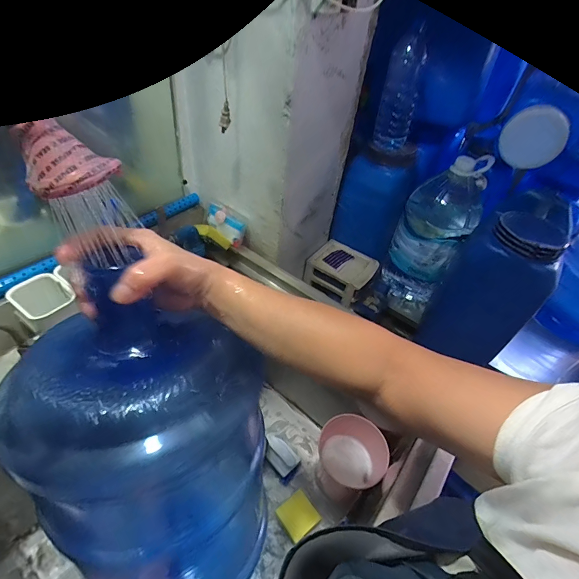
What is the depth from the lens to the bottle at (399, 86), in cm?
75.8
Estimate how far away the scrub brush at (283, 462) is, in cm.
83.4
